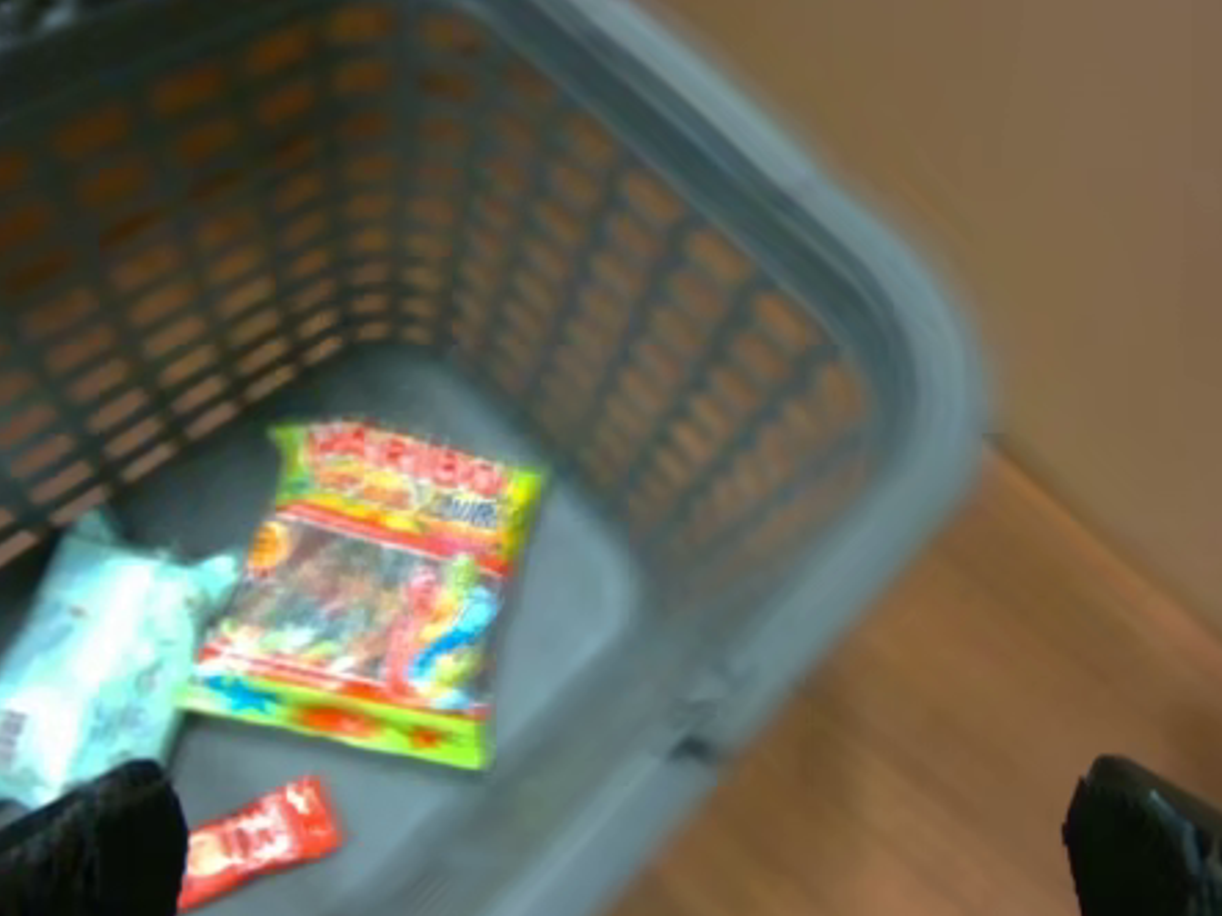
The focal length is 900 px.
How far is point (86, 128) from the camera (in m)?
0.30
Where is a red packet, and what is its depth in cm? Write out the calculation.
Pixel: (282, 831)
Edges: (237, 812), (262, 873)
Size in the image = sqrt((262 - 237)^2 + (873 - 812)^2) = 66 px
True size: about 2.9 cm
Distance from the camera = focal length * true size / size in the image = 900 * 2.9 / 66 = 39.5 cm
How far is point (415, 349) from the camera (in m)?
0.51
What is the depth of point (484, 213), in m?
0.40
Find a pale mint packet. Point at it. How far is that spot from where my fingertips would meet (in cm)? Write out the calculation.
Where the fingertips would meet: pixel (623, 807), depth: about 9.5 cm
Pale mint packet: pixel (73, 713), depth: about 37.9 cm
Forward = object depth - fingertip depth = 37.9 - 9.5 = 28.4 cm
Right of the fingertips: about -23.8 cm
Down from the fingertips: about 6.2 cm
Straight-line distance = sqrt(forward^2 + right^2 + down^2) = sqrt(28.4^2 + (-23.8)^2 + 6.2^2) = 37.6 cm
